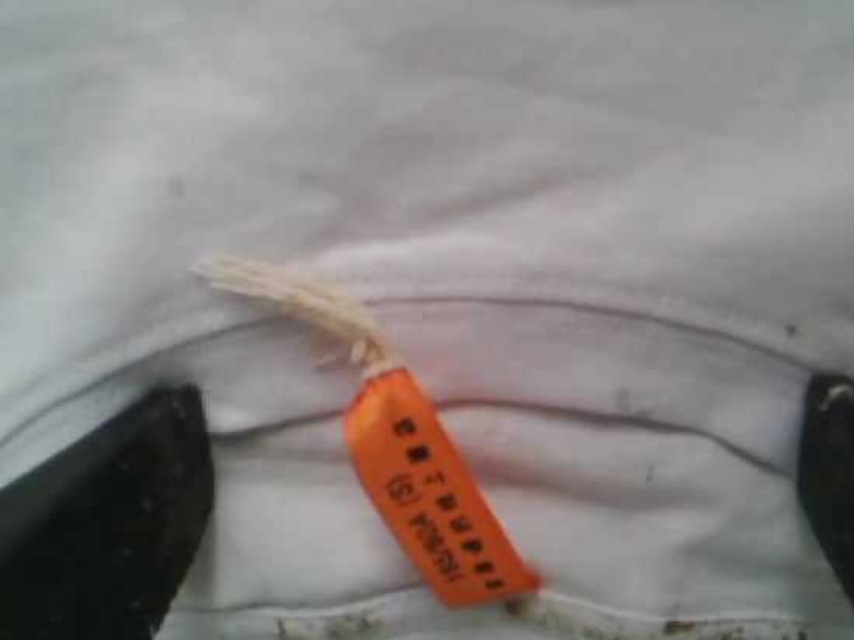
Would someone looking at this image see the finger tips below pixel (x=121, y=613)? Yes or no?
no

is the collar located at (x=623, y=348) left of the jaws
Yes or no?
no

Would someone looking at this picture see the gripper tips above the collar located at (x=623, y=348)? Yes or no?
no

